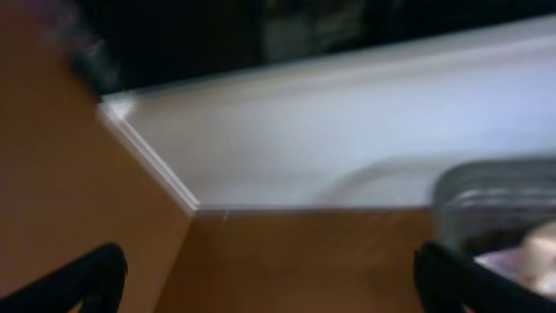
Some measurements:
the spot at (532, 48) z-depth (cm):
36
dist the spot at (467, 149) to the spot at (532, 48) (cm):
19
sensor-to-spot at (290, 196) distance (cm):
70
